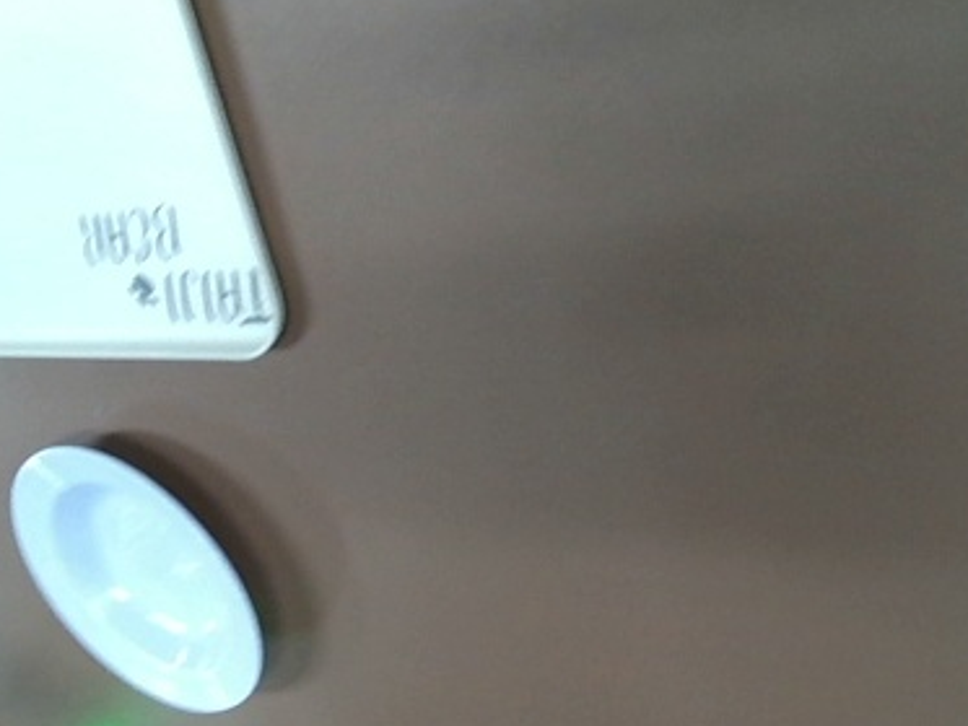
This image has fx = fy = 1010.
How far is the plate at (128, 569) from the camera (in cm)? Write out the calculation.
Physical size ≈ 21.9 cm
Edges: (23, 467), (251, 694)
Size in pixels = √((251 - 23)² + (694 - 467)²) = 322 px
Distance = focal length × physical size / size in pixels = 1010 × 21.9 / 322 = 68.7 cm
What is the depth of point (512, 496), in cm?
52.3
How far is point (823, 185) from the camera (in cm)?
36.9
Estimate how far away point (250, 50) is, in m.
0.463
